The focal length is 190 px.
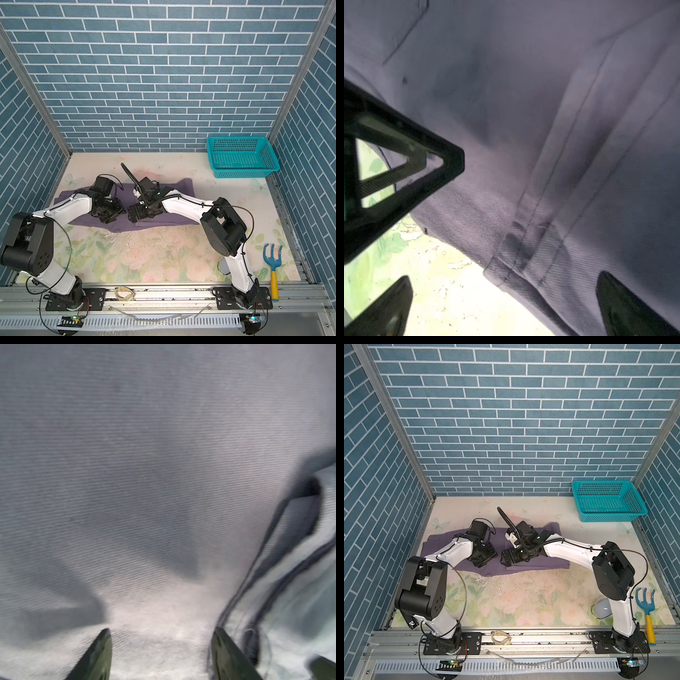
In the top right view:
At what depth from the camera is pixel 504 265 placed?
0.509 ft

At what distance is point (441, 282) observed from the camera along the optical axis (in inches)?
7.16

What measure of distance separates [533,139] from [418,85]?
124 mm

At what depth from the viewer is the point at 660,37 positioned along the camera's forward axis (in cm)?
11.7

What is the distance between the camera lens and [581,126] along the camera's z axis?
131 mm

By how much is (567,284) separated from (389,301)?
0.11 meters

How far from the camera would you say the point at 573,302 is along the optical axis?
0.14 meters

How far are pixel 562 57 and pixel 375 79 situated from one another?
198 millimetres

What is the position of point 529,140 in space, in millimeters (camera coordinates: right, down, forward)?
(13, -19, 147)

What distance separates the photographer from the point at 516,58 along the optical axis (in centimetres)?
14.7

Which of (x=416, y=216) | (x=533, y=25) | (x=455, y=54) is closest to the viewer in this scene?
(x=533, y=25)

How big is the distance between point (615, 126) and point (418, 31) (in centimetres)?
19.1

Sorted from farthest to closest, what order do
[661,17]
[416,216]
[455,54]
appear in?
[416,216], [455,54], [661,17]

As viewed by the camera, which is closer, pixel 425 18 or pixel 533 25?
pixel 533 25

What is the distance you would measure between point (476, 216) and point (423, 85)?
4.95 inches

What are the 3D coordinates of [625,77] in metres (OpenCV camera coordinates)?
(0.069, -0.052, 0.122)

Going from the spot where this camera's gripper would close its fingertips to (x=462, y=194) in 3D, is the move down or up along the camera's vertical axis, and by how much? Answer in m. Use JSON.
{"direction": "up", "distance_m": 0.031}

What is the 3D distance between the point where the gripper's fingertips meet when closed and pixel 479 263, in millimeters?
81

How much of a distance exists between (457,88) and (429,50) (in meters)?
0.05

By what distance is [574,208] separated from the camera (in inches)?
5.40

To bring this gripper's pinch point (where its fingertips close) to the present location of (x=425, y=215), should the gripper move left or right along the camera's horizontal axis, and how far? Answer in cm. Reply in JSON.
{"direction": "left", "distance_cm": 8.1}

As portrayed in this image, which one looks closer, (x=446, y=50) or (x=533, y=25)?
(x=533, y=25)

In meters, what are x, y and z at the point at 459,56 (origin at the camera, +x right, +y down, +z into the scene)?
(-0.046, -0.090, 0.165)

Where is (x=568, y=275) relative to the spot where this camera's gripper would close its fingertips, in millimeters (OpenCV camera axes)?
(46, 18, 43)

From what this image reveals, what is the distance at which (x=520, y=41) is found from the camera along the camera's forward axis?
0.15 metres

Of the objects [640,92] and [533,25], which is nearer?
[640,92]

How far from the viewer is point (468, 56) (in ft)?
0.53
